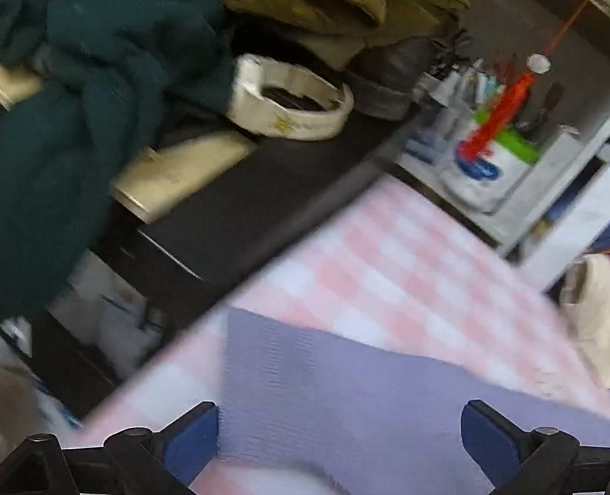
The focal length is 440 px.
Question: Report the depth value at point x=262, y=263. (in meters)
Answer: 0.24 meters or so.

Question: Estimate the camera's range to point x=205, y=261. (in meters)
Answer: About 0.21 meters.

Question: So how far away from us is point x=356, y=294 in this picture in meters?
Answer: The depth is 0.26 meters.

Question: Tell me how far into the scene point x=197, y=30 sits, measured from the camera. (in meters)
Answer: I'd say 0.24 meters.

Question: Which is farther out, point x=563, y=217 or point x=253, y=178?
Answer: That would be point x=563, y=217.

Question: Give me the range from the camera to point x=96, y=69. (in meters)
Answer: Looks like 0.20 meters.

Question: Please determine how far apart point x=205, y=261 and point x=96, y=69 are. (in meters)
Answer: Approximately 0.12 meters.

Question: Estimate the real-world distance between point x=253, y=178 and point x=262, y=263. (in meters)
Answer: ~0.05 meters

